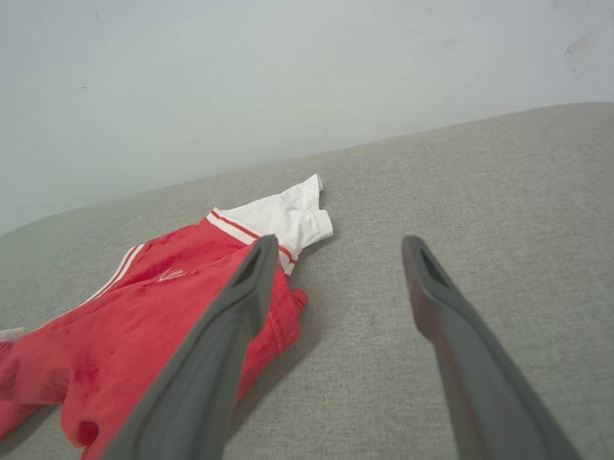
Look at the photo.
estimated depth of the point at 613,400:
139 millimeters
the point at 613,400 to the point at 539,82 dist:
532 millimeters
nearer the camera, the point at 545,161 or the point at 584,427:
The point at 584,427
